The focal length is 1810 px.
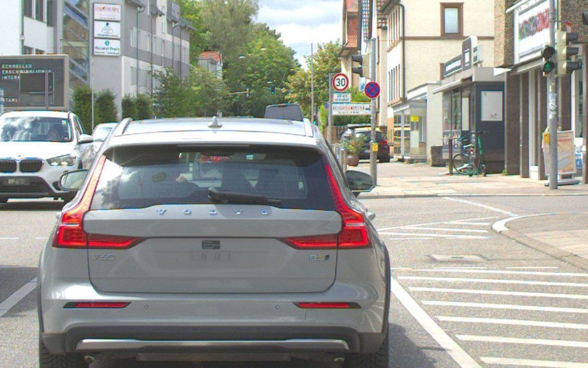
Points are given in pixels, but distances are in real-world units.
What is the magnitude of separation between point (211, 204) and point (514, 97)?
4359 centimetres

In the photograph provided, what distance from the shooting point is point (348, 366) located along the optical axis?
8789 millimetres

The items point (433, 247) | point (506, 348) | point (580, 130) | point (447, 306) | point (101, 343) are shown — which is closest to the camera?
point (101, 343)

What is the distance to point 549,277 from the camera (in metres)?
16.8

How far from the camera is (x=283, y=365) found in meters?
8.66

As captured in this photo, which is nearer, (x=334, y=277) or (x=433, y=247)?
(x=334, y=277)

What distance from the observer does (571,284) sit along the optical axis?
53.0 ft

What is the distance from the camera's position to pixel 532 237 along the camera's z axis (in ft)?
71.5

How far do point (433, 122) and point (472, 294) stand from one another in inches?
2403

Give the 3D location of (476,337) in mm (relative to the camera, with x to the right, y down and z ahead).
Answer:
(1255, 1040, 12499)

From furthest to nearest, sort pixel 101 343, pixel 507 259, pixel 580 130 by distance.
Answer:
pixel 580 130 → pixel 507 259 → pixel 101 343

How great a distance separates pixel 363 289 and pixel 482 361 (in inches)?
107

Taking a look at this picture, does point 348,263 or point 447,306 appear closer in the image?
point 348,263

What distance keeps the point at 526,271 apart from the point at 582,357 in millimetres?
5824

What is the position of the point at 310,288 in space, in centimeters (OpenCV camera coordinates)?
(8, 49, 869)

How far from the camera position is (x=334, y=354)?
341 inches

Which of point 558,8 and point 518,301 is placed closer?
point 518,301

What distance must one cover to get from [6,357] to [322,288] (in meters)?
3.26

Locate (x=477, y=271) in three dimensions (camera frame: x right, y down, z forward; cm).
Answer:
(177, 83, 1753)

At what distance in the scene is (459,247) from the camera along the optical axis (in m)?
20.7

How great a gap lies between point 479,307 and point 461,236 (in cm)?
813

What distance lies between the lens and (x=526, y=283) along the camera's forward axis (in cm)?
1617

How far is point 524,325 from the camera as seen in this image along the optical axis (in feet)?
42.7
